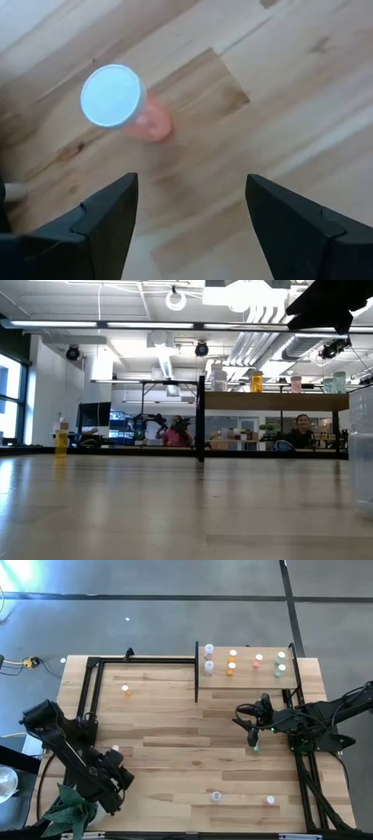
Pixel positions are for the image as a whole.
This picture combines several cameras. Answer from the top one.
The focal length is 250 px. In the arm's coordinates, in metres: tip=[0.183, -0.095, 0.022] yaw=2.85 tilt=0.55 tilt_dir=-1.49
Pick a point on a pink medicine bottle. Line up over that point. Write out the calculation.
Pink medicine bottle: at (127, 107)
Going straight down, the gripper lands at: (208, 185)
Gap right in the picture ≈ -0.024 m
Gap up in the picture ≈ 0.031 m
Picture right, in the arm's axes = (cos(yaw), sin(yaw)) = (cos(2.85), sin(2.85)) = (-0.958, 0.287)
Picture up, in the arm's axes = (-sin(yaw), cos(yaw)) = (-0.287, -0.958)
Move = gap right × picture right + gap up × picture up = -0.024 × (-0.958, 0.287) + 0.031 × (-0.287, -0.958) = (0.014, -0.037) m
Goal = tip + move = (0.183, -0.095) + (0.014, -0.037) = (0.197, -0.132) m
Length of the move = √(0.014² + (-0.037)²) = 0.040 m
Lined up before moving (within 0.02 m)? 0.040 ≥ 0.02, so no
